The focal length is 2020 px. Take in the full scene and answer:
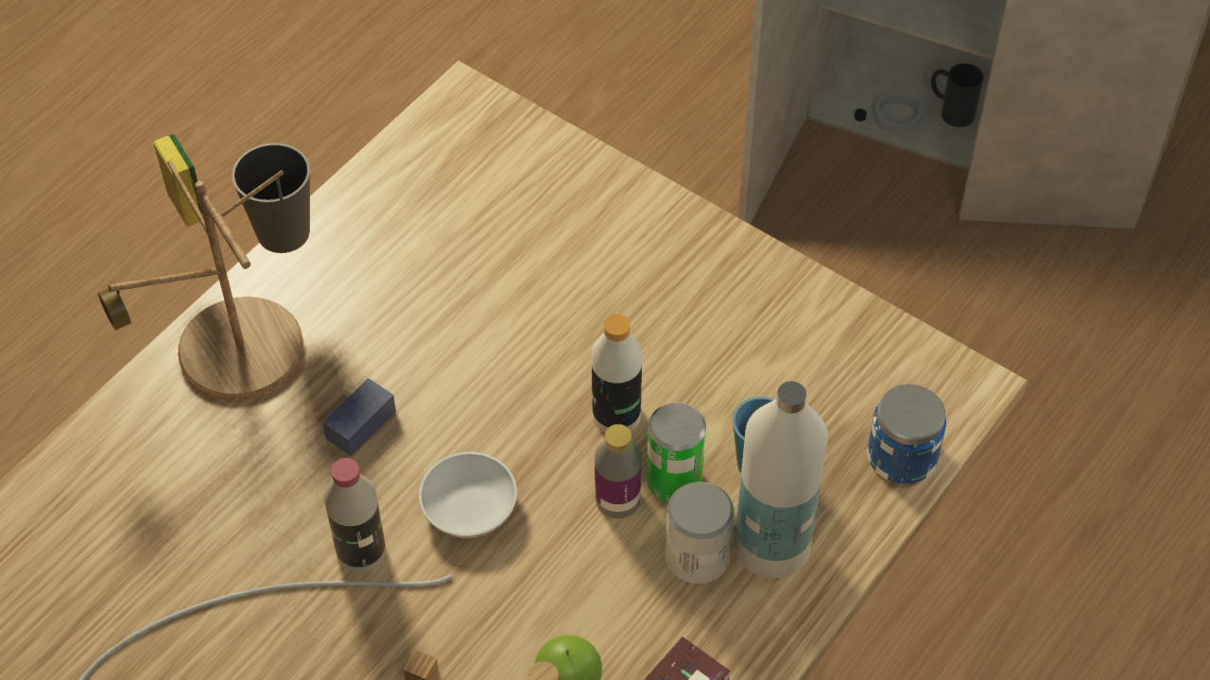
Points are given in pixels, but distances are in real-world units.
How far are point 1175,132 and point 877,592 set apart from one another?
1224 millimetres

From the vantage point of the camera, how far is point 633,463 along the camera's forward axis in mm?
2289

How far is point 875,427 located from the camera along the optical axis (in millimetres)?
2345

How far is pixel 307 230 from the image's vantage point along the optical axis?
7.995 feet

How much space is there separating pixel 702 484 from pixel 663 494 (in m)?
0.109

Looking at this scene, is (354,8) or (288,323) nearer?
(288,323)

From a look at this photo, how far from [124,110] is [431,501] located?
1.925 meters

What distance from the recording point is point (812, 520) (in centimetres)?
225.4

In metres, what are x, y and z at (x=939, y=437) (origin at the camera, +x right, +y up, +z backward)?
(0.386, -0.113, -2.335)

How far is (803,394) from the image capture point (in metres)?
2.090

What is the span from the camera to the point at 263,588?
2.303m

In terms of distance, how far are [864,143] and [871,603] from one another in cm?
102.2

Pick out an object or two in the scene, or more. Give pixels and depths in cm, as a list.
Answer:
- can (699, 533): 222.5 cm

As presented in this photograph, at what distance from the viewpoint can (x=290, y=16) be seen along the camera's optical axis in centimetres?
416.9

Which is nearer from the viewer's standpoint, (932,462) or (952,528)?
(932,462)

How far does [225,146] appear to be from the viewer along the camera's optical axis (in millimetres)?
3958

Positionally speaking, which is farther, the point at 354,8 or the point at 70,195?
the point at 354,8

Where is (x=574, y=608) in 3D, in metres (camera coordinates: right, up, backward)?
(-0.035, -0.305, -2.294)
